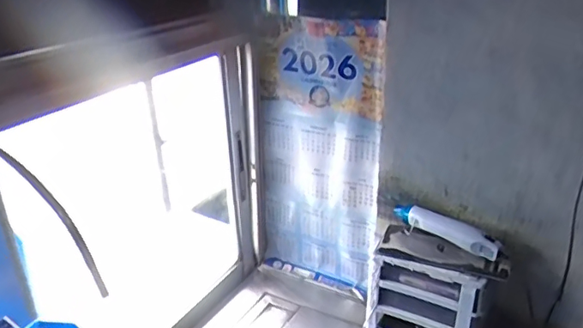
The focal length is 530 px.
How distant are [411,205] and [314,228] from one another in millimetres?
309

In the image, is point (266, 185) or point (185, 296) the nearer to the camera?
point (266, 185)

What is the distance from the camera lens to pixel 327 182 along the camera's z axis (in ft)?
3.985

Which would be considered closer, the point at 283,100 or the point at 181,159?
the point at 283,100

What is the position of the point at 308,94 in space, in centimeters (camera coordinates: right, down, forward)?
(3.6, -15.3, 114.9)

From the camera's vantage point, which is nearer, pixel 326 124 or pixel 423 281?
pixel 423 281

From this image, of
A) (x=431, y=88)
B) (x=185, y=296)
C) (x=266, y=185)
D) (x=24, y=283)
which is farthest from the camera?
(x=185, y=296)

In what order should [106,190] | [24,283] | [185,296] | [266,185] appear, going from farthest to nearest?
[106,190] → [185,296] → [266,185] → [24,283]

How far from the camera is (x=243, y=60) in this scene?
3.832 ft

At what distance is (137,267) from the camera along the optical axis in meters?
1.886

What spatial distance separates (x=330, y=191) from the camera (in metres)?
1.227

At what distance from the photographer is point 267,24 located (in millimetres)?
1119

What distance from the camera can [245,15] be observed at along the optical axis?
115.2 centimetres

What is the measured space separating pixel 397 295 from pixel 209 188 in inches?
31.59

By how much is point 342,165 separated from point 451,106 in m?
0.312

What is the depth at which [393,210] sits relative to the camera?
109.5 centimetres

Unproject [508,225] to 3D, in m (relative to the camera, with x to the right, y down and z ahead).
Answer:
(0.413, 0.116, 0.999)

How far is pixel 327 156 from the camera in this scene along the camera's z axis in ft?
3.891

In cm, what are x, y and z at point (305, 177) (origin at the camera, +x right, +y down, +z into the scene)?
(3.3, 3.1, 124.5)

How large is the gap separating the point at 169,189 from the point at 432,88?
101.5cm

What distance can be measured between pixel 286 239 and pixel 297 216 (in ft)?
0.257

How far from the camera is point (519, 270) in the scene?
94.7cm

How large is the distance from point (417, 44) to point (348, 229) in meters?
0.503
